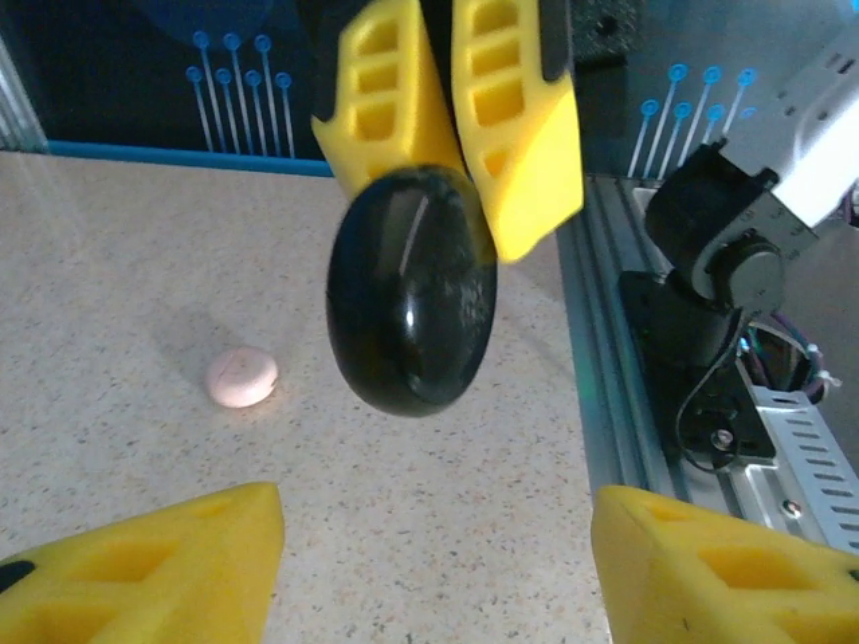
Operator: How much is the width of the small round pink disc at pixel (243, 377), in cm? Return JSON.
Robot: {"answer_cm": 4.7}
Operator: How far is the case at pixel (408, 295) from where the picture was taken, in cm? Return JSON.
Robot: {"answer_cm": 8.4}
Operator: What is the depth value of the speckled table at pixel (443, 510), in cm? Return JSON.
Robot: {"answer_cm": 30.2}
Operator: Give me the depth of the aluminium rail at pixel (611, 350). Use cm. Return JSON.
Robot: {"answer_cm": 41.4}
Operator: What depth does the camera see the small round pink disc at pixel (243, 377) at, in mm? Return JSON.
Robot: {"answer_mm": 349}
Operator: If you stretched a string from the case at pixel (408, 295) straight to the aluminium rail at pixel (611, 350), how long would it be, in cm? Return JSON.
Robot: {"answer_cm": 36.2}
